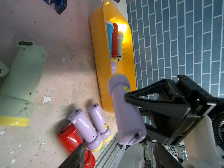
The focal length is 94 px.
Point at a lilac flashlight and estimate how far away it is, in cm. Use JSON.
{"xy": [126, 113], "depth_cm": 12.1}
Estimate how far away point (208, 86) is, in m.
0.57
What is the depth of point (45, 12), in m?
0.19
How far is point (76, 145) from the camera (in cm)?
21.1
